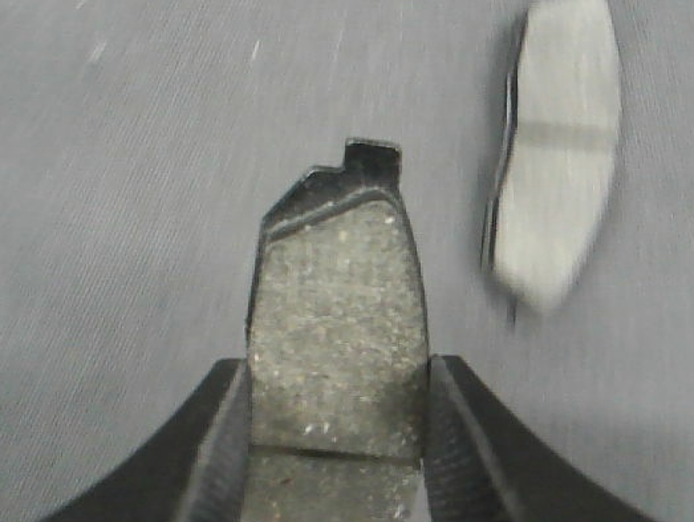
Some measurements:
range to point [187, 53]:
23.1 cm.
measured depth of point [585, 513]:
7.4 cm.
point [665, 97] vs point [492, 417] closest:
Point [492, 417].
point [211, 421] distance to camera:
9.2 cm.
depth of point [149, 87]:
23.1 cm.
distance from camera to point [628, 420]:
23.0 cm.
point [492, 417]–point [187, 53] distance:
18.2 cm.
